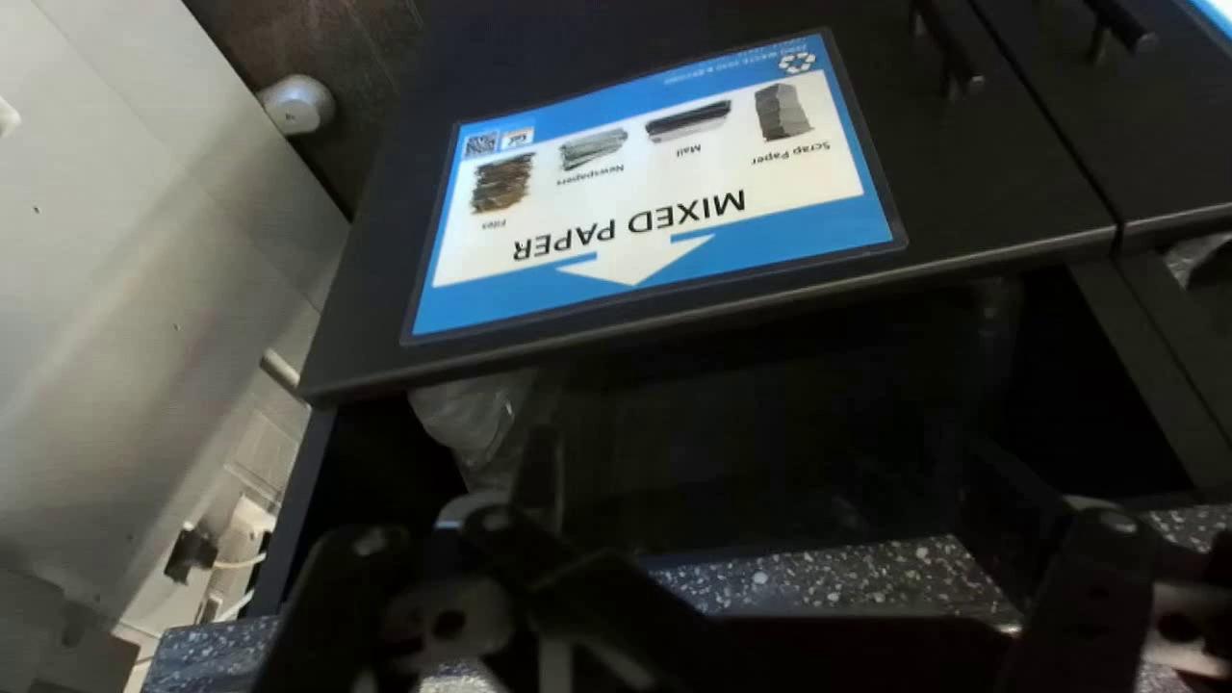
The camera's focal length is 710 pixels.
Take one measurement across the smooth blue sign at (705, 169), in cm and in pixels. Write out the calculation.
True span: about 28.1 cm
Opposite edges: (437, 222), (859, 139)
Span in pixels = sqrt((859 - 437)^2 + (222 - 139)^2) = 430 px
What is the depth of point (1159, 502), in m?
0.254
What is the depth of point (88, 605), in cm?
62.0
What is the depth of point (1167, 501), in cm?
25.3
